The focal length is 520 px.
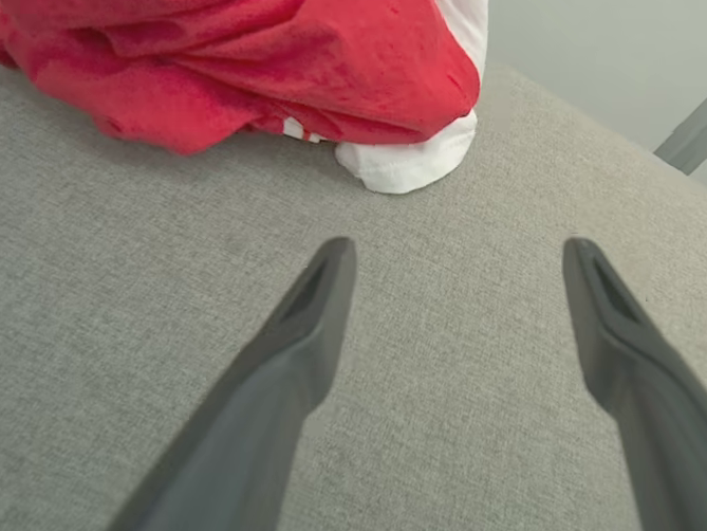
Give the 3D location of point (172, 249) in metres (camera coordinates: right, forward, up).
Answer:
(-0.069, 0.215, 0.007)

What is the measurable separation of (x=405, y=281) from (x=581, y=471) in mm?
111

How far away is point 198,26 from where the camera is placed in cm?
19.3

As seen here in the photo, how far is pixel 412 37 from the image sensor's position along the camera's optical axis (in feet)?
0.674

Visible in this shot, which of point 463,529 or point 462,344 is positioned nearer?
point 463,529

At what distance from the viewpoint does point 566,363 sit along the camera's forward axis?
0.785 feet

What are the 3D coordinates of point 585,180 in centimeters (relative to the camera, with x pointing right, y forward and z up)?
(16.5, 34.5, 6.0)

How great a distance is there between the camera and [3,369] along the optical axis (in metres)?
0.179

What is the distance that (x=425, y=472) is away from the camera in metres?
0.196

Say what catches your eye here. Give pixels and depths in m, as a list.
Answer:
- garment (231, 11): 0.194 m

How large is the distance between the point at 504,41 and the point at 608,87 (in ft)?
0.550

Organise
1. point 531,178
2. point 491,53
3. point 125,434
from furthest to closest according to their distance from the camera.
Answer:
point 491,53
point 531,178
point 125,434

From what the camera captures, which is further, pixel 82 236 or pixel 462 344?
pixel 462 344

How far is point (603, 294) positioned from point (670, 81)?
752 millimetres

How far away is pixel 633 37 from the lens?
0.638m

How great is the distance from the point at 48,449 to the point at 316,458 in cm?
8.1

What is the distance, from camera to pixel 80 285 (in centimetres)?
19.8

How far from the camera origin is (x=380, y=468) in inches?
7.59
